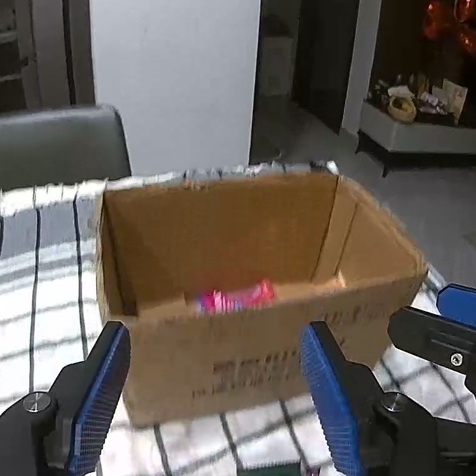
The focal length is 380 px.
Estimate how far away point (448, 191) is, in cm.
218.4
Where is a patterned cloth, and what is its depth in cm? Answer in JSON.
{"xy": [0, 309], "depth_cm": 39.2}
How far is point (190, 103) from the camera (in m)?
1.360
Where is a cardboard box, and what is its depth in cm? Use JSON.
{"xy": [338, 259], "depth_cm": 38.3}
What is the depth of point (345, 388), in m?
0.087
